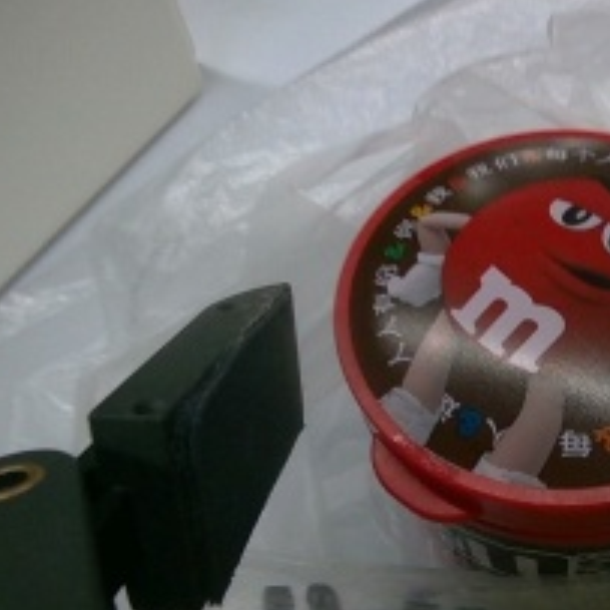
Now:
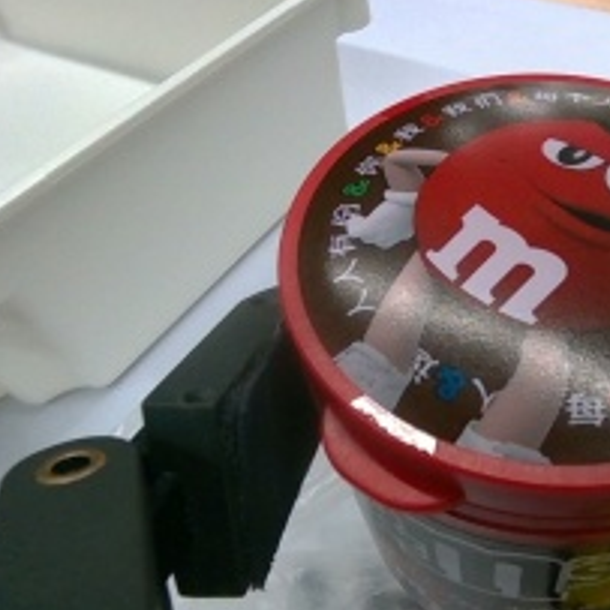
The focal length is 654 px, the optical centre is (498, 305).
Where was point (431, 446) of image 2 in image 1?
moved
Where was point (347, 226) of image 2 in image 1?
moved
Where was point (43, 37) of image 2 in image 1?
out of view
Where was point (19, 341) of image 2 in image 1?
out of view
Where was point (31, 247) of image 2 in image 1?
out of view
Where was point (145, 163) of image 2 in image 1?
out of view
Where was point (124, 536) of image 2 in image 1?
on the gripper
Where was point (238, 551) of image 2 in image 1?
on the gripper
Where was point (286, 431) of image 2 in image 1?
on the gripper
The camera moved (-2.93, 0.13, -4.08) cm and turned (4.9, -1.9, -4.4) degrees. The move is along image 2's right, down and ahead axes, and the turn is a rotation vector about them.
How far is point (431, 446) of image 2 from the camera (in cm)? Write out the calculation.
Match in image 1: it moved, so can't triangulate
Depth by eye ≈ 6.5 cm
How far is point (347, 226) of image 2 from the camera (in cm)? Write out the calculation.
Match in image 1: it moved, so can't triangulate
Depth by eye ≈ 8.3 cm
